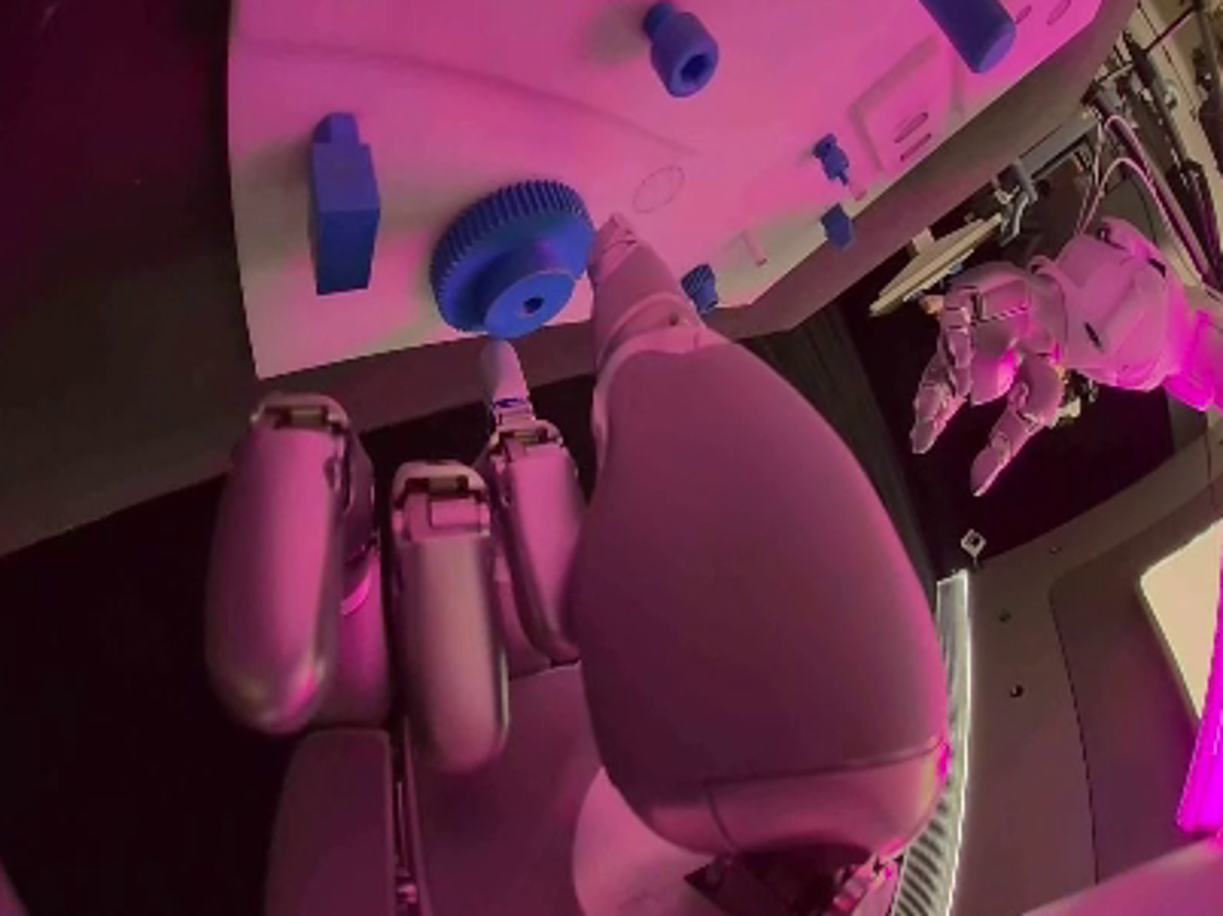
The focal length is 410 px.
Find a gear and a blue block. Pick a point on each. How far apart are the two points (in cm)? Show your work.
Gear: at (512, 257), depth ≈ 11.9 cm
Blue block: at (345, 202), depth ≈ 6.0 cm
Difference across the image ≈ 1.9 cm
Depth difference = 11.9 − 6.0 = 5.9 cm
Total distance = √(difference across the image² + depth difference²) = √(1.9² + 5.9²) = 6.2 cm
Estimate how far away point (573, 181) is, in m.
0.125
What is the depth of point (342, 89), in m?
0.060
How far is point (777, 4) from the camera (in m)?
0.089
